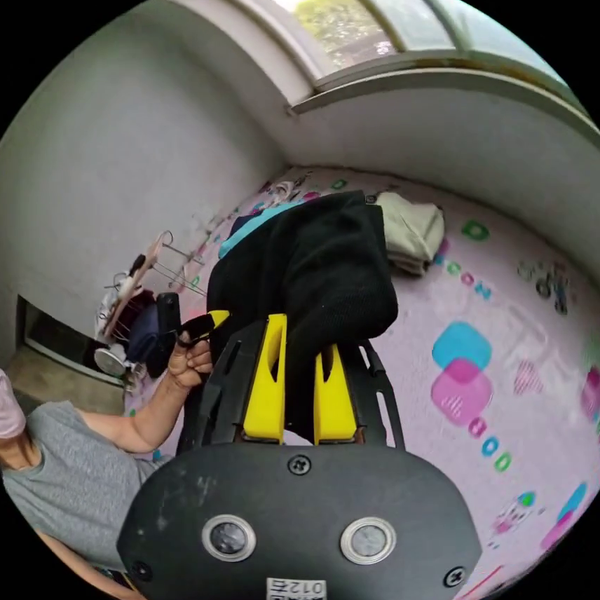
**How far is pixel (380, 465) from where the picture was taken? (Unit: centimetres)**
4.0 centimetres

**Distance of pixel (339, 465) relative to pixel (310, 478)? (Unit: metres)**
0.009 metres

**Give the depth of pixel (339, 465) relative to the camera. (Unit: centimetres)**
4.1 centimetres

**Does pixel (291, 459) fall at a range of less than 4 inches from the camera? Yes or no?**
Yes

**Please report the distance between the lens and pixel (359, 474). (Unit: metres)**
0.038 metres

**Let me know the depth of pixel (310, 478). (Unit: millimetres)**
38 millimetres

